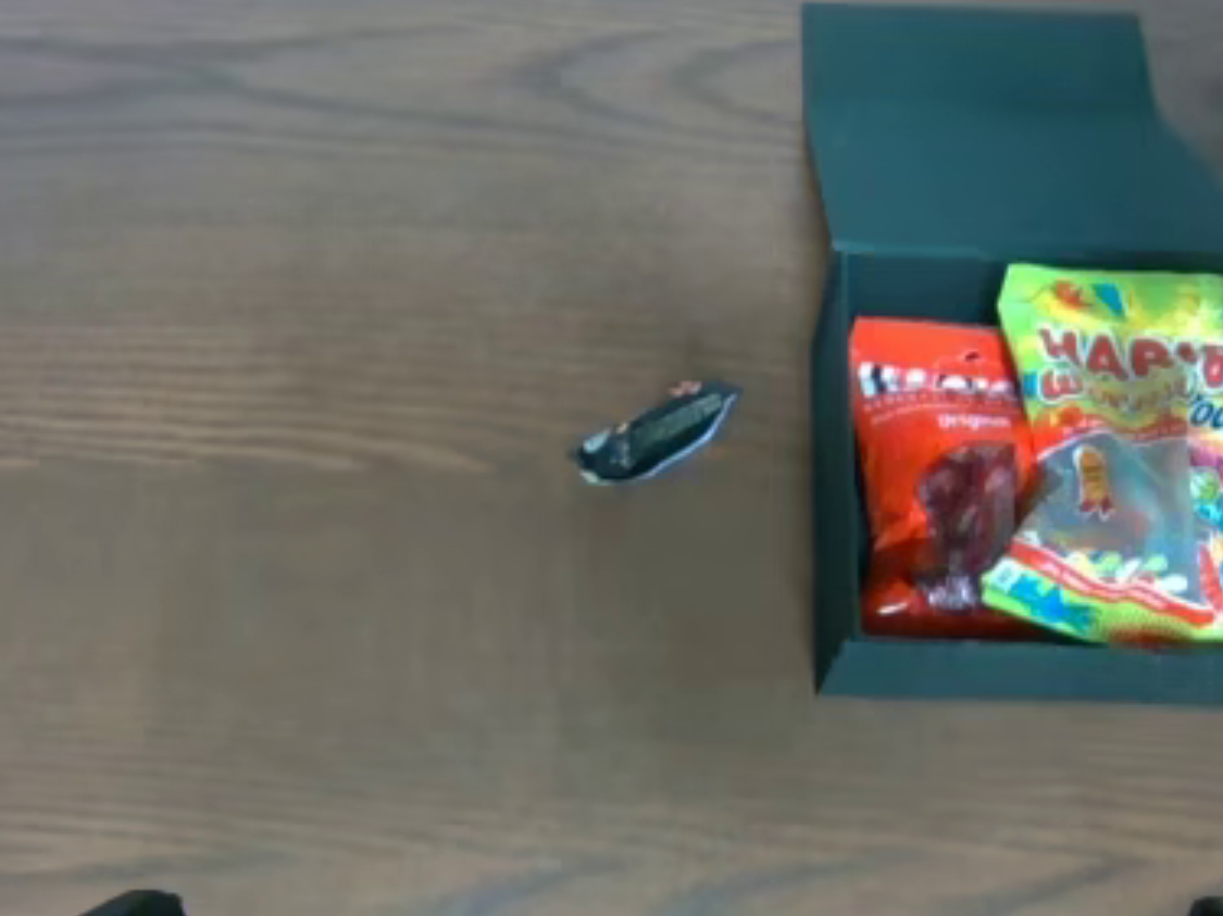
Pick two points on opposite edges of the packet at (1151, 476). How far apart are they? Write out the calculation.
Real span ≈ 15.4 cm
Opposite edges: (1143, 642), (1162, 274)
Span in the image = √((1162 - 1143)² + (642 - 274)²) = 368 px
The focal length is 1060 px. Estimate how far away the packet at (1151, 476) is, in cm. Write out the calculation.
Distance = focal length · real span / span in the image = 1060 · 15.4 / 368 = 44.4 cm
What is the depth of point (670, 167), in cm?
57.3
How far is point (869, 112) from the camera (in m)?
0.578
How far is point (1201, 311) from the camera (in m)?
0.435
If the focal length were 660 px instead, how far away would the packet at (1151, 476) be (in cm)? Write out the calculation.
Distance = focal length · real span / span in the image = 660 · 15.4 / 368 = 27.6 cm
